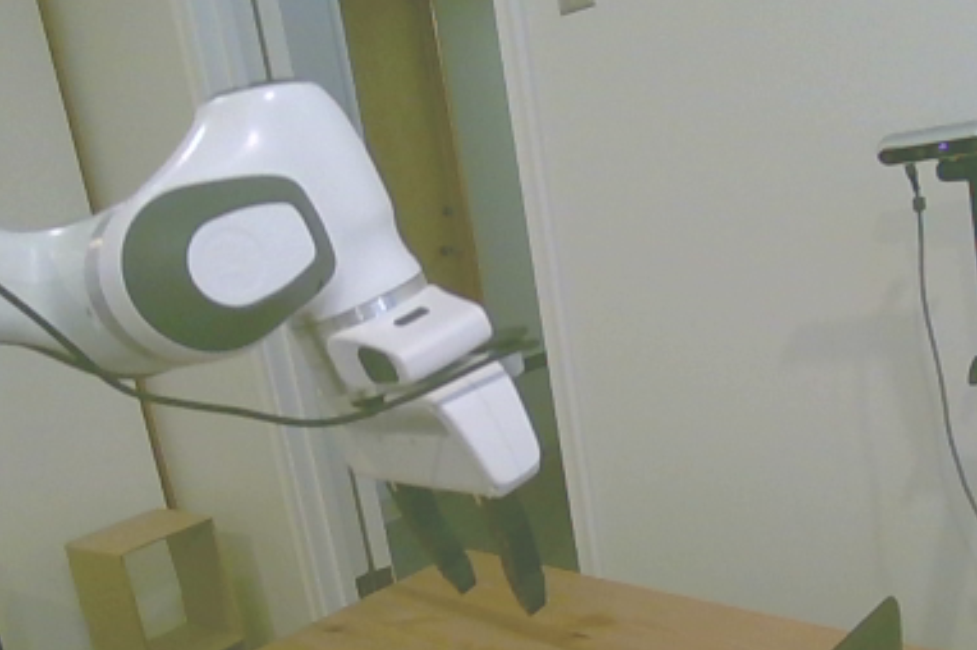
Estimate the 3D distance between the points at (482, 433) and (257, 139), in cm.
19.9
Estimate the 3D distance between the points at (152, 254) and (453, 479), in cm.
21.1
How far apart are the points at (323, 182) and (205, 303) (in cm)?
10.5
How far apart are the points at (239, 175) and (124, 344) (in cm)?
11.0
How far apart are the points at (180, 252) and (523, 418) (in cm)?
20.0
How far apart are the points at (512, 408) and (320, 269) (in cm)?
12.9
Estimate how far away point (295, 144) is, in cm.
55.2
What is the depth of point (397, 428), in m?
0.635
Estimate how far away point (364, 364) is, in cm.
58.1
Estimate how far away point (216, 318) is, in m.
0.506
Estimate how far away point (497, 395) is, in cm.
57.6
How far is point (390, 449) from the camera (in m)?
0.657
